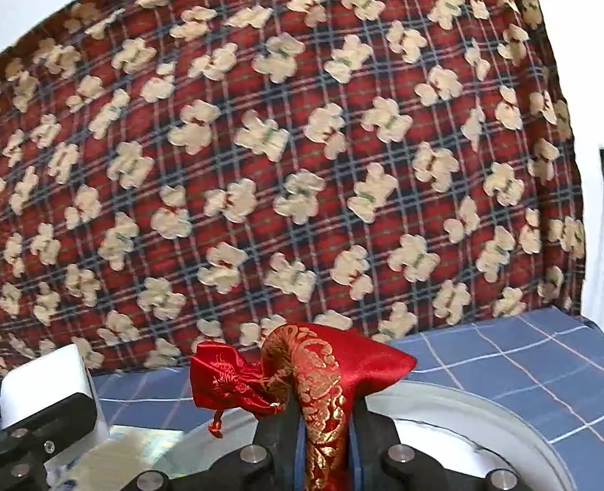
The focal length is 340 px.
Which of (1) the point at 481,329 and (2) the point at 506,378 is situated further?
(1) the point at 481,329

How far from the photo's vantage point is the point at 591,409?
0.212 meters

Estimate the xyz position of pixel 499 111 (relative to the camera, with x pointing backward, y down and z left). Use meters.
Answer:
(-0.459, -0.237, -0.317)

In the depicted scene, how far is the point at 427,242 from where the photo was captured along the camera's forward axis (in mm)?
482

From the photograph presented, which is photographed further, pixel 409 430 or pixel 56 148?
pixel 56 148

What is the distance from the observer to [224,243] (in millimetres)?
473

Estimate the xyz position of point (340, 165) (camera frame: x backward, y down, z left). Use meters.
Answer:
(-0.472, -0.116, -0.053)

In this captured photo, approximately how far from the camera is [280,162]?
463 millimetres

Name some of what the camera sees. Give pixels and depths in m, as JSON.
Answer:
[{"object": "white round basin", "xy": [508, 416], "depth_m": 0.177}]

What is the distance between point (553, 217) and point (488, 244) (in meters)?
0.136

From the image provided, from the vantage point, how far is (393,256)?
0.489 meters

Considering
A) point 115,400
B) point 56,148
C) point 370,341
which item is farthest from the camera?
point 56,148

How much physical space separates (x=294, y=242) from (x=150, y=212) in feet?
0.715

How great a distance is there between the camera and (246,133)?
455 millimetres

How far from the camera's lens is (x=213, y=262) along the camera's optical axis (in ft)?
1.564

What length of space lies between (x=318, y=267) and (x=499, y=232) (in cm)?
30.0

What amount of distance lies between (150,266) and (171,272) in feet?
0.115

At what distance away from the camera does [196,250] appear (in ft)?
1.549
